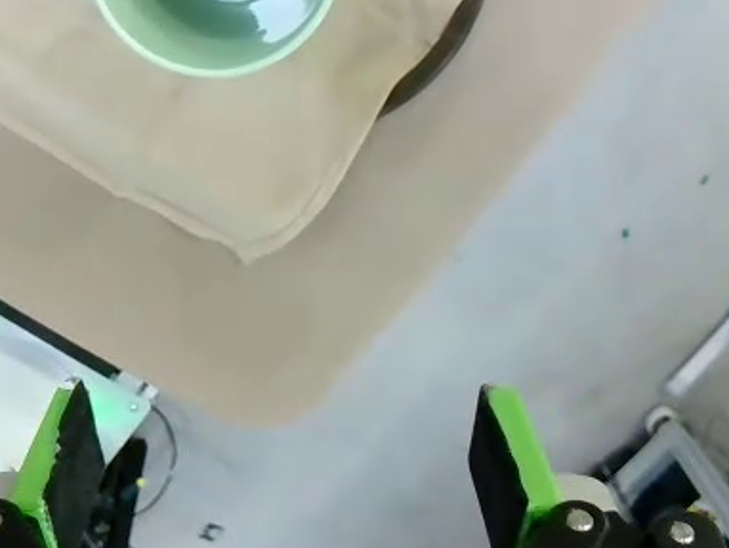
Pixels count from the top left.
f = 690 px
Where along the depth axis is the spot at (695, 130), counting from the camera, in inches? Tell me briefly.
The spot at (695, 130) appears at a camera distance of 54 inches.
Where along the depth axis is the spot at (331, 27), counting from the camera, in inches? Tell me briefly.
The spot at (331, 27) appears at a camera distance of 15 inches.
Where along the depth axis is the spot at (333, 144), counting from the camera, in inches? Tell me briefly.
The spot at (333, 144) appears at a camera distance of 16 inches.
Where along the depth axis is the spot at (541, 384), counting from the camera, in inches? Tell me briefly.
The spot at (541, 384) appears at a camera distance of 64 inches.
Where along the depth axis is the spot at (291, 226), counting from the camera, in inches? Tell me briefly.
The spot at (291, 226) appears at a camera distance of 17 inches.
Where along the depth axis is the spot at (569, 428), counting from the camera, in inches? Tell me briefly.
The spot at (569, 428) appears at a camera distance of 67 inches.
